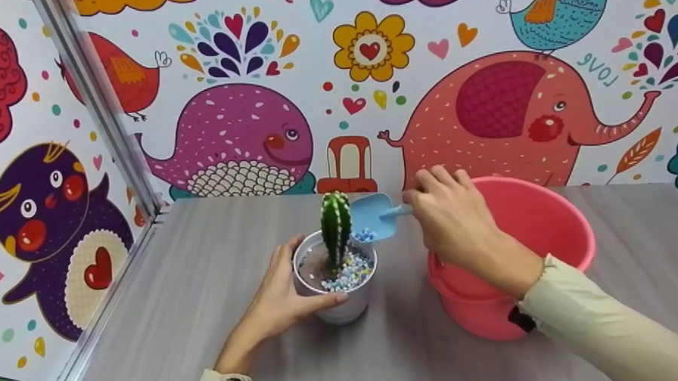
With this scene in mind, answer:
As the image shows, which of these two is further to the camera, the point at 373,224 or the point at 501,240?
the point at 373,224

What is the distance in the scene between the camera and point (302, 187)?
35.65 inches

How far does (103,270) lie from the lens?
792mm

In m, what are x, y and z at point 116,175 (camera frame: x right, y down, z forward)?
(-0.479, -0.033, 0.829)

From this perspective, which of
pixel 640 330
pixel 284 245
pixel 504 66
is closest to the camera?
pixel 640 330

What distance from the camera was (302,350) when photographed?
631 mm

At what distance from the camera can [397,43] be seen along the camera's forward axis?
0.685 meters

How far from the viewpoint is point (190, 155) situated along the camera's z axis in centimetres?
85.5

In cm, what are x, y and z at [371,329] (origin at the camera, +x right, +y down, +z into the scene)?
(5.2, 22.5, 65.4)

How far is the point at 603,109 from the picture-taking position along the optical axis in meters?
0.758

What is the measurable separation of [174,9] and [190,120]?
0.219 meters

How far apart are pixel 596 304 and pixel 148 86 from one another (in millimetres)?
779

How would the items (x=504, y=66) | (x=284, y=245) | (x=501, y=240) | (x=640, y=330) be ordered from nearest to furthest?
(x=640, y=330), (x=501, y=240), (x=284, y=245), (x=504, y=66)

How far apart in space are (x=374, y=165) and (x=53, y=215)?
604mm

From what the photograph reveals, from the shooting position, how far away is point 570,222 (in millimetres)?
577

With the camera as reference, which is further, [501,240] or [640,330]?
[501,240]

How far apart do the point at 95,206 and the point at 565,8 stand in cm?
92.3

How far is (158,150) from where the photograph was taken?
84.8cm

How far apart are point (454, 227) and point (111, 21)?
0.669 meters

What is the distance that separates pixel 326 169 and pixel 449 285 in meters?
0.383

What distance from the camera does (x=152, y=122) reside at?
80.3 centimetres

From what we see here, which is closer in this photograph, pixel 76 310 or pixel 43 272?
pixel 43 272

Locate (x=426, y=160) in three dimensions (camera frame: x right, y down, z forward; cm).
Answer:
(18.5, -6.4, 84.1)
